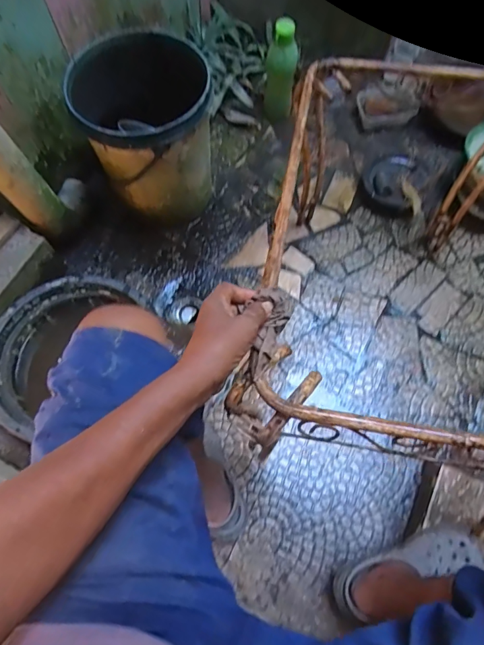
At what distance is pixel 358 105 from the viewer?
1.220 metres

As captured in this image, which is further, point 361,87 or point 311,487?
point 361,87

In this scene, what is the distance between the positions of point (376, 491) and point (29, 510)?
75.3cm

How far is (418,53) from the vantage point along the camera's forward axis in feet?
4.248

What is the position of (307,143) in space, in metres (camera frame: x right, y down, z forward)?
(0.144, -0.395, 0.898)

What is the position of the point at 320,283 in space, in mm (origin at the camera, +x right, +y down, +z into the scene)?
(206, -102, 1065)

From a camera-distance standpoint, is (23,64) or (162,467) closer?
(162,467)

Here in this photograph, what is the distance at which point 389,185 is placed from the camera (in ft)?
3.528

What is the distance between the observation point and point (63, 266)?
1061 millimetres

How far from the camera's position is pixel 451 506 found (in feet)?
2.597

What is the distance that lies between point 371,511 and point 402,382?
11.57 inches

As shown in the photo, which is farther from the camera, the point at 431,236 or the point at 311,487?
the point at 431,236

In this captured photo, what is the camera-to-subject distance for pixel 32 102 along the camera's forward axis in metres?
0.911

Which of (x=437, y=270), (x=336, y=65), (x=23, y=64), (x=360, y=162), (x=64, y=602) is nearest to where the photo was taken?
(x=64, y=602)

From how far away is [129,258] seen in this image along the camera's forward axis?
108.6 centimetres

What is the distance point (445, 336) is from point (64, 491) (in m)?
0.936

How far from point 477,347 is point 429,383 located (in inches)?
6.16

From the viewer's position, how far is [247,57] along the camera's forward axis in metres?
1.288

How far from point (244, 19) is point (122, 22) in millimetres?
457

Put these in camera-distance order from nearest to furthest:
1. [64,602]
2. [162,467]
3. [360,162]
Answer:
[64,602]
[162,467]
[360,162]

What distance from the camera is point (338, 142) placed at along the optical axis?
47.53 inches

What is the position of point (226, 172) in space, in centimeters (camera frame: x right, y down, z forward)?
(-4.4, -43.9, 118.5)

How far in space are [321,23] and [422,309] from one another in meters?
0.920
